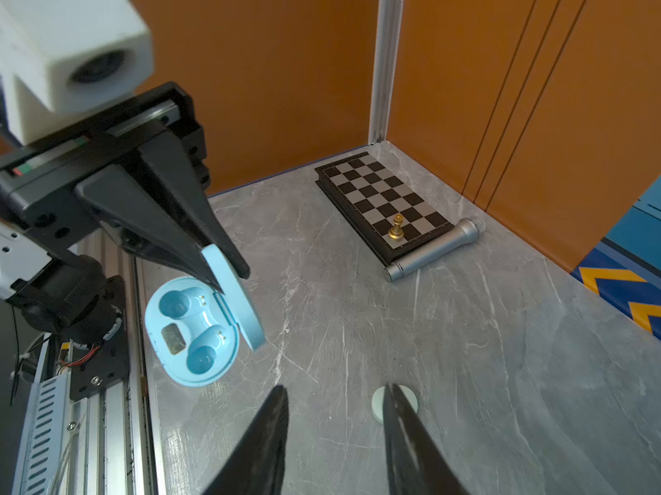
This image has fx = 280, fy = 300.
Could you estimate how far the surface at 548,295 is from the camera (cm)? Tell me briefly.
Answer:
Somewhere near 49 centimetres.
what is distance between the surface at 548,295 and the surface at 205,64
[cm] Tell me briefly.
Answer:
Estimated: 78 centimetres.
Which is further into the scene, the surface at 351,158 or the surface at 528,449? Tell me briefly.
Answer:
The surface at 351,158 is the more distant one.
